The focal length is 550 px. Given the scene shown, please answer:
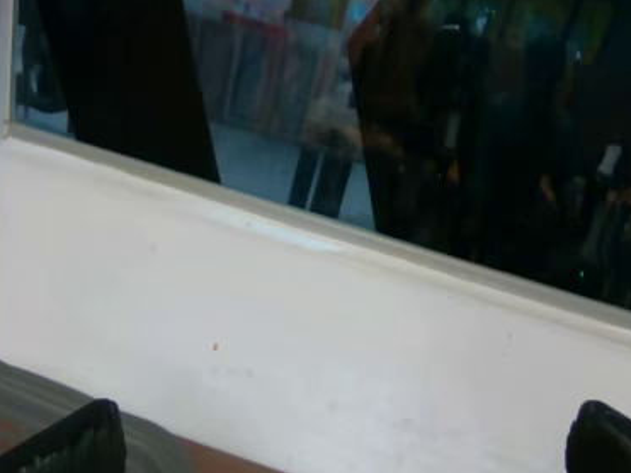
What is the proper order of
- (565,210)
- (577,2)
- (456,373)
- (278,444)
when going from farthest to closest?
(278,444) → (456,373) → (565,210) → (577,2)

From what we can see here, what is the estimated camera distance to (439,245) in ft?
2.253

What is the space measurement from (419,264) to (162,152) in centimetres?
35.6

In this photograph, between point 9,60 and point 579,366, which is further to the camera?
point 9,60

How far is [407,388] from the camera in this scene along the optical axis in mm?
716

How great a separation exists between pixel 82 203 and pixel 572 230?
0.612m

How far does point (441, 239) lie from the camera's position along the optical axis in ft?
2.243

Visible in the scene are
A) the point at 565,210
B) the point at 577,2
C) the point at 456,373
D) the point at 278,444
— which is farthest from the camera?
the point at 278,444

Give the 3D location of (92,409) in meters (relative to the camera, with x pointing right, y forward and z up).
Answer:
(-0.035, 0.089, -0.027)

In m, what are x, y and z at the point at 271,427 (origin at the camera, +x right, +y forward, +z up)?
(-0.062, 0.785, -0.271)

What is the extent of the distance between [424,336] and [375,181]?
0.665 feet

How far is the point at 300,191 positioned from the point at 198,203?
0.417ft

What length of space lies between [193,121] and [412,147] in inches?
10.78

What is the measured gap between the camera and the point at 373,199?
2.246ft

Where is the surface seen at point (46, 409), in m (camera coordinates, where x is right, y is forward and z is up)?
(-0.226, 0.474, -0.146)

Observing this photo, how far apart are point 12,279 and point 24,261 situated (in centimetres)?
3.9

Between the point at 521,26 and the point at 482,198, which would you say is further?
the point at 482,198

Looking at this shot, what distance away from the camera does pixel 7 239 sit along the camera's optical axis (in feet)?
2.496

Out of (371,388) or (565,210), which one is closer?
(565,210)

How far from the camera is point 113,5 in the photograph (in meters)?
0.670

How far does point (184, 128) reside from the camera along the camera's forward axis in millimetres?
702

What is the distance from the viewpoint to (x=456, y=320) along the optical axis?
670 mm

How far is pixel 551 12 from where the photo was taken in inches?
22.68
